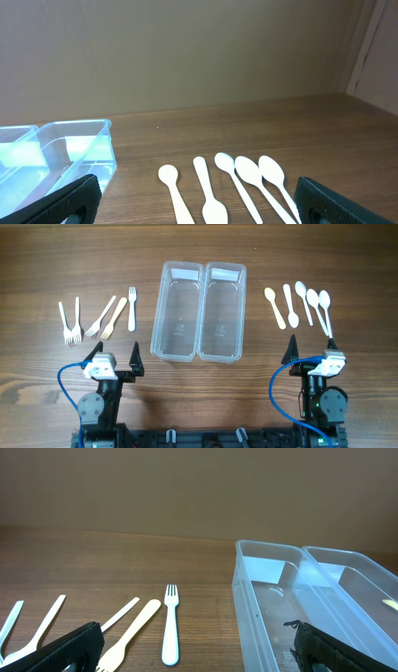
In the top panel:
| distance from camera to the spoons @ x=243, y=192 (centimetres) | 32 |
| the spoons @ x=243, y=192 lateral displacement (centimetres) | 7 right |
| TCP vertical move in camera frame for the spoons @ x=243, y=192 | down |
